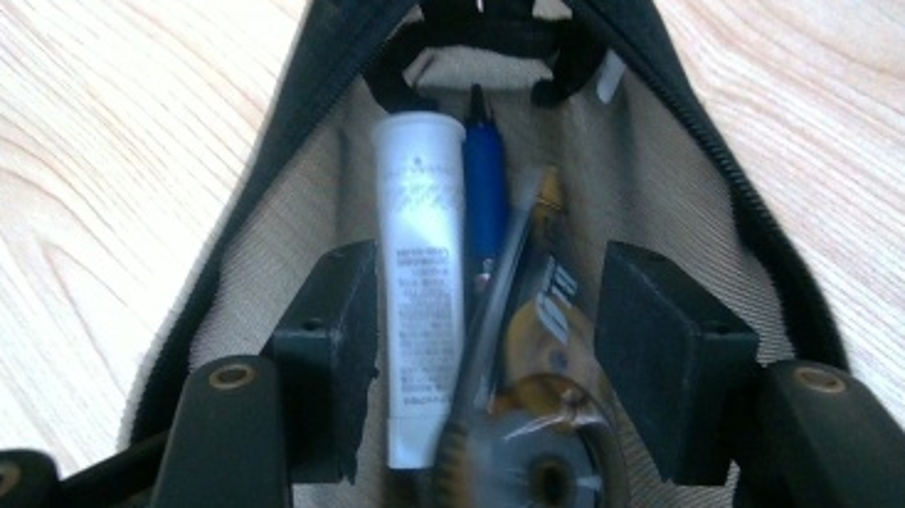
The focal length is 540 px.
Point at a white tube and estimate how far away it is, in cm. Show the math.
Pixel: (417, 272)
Opposite edges: (419, 109), (419, 469)
Size in the image = 469 − 109 = 360 px
Physical size ≈ 9.1 cm
Depth = focal length × physical size / size in the image = 540 × 9.1 / 360 = 13.7 cm
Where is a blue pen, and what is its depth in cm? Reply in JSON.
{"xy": [482, 188], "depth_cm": 15.1}
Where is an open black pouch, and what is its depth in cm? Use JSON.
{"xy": [287, 151], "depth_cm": 9.6}
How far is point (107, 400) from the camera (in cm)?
15.5
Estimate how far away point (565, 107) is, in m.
0.163
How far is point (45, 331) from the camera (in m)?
0.162
